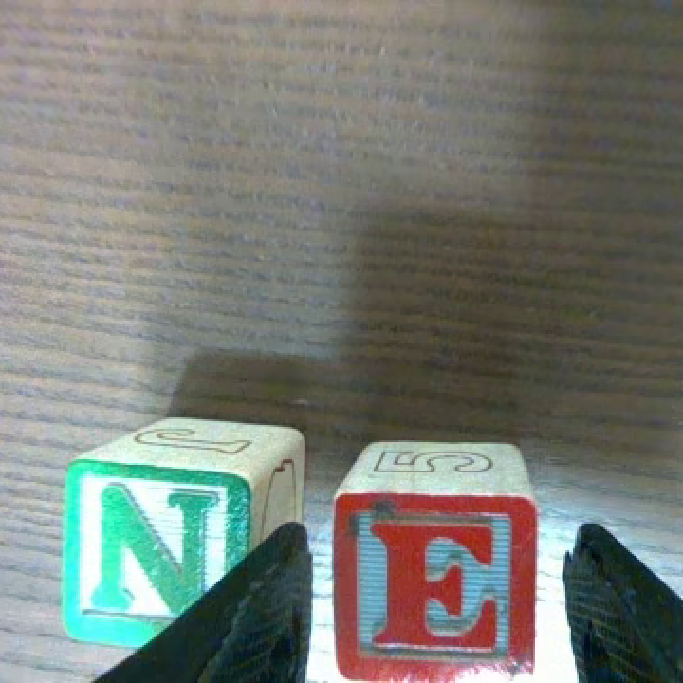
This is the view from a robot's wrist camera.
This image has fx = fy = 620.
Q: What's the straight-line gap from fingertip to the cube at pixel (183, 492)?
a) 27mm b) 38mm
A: b) 38mm
